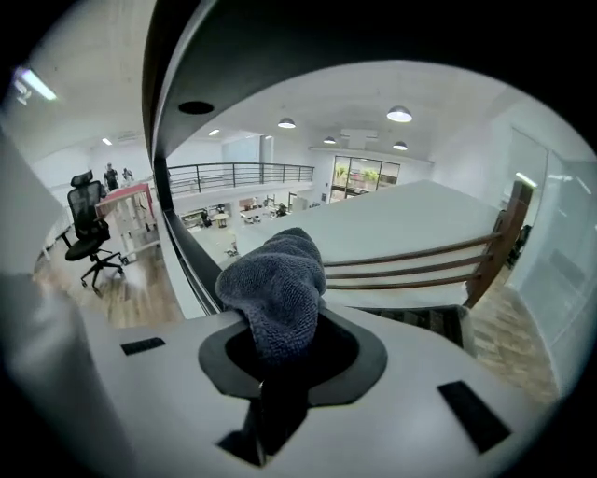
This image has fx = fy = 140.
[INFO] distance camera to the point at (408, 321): 1.067 m
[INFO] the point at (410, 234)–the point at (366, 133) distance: 5.185 m
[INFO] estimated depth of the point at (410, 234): 1.121 m
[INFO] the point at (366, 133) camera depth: 4.272 m
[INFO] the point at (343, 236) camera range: 1.597 m
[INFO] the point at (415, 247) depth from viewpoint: 1.115 m
